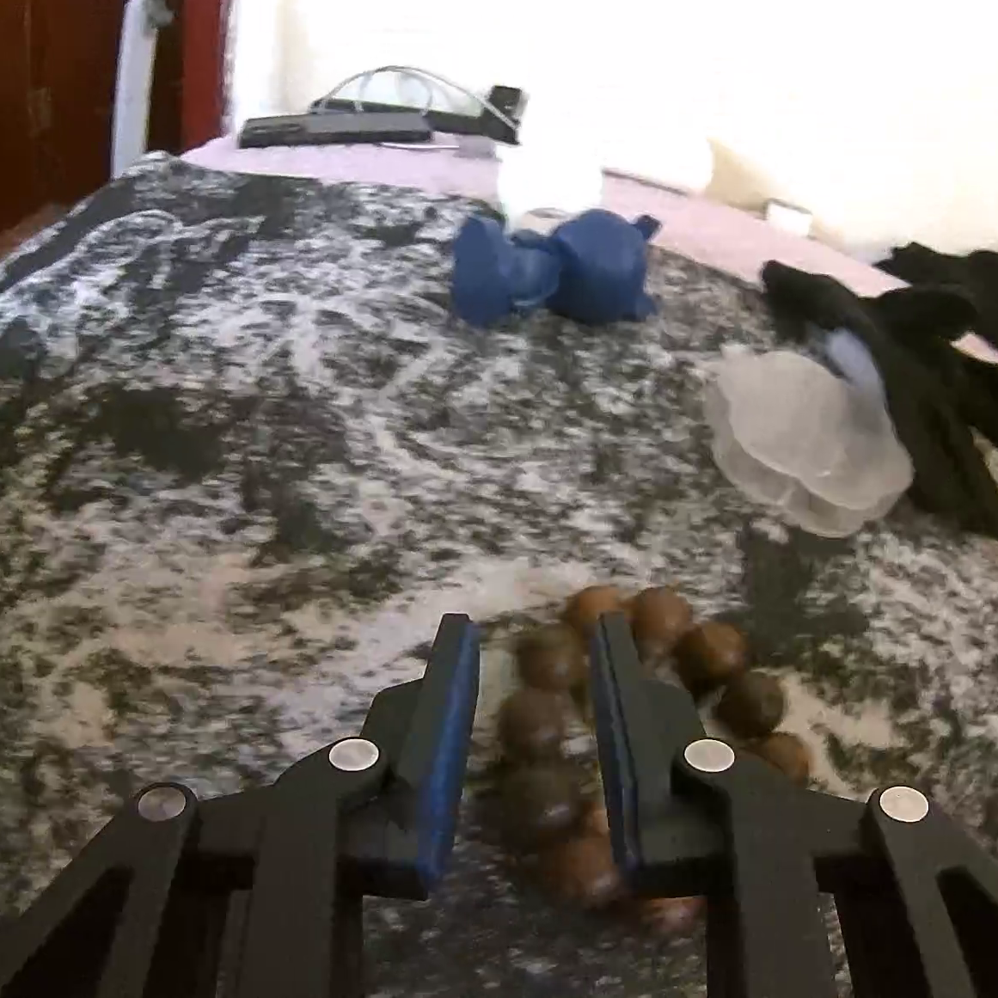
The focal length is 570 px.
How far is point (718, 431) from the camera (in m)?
0.238
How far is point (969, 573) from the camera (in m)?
0.219
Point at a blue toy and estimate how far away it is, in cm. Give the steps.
Pixel: (586, 270)
Edges: (453, 270), (646, 265)
Apparent size = √((646 - 453)² + (270 - 265)²) = 193 px
Physical size ≈ 9.3 cm
Distance = focal length · physical size / apparent size = 570 · 9.3 / 193 = 27.5 cm
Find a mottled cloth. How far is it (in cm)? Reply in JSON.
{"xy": [209, 452], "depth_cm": 18.1}
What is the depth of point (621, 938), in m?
0.102
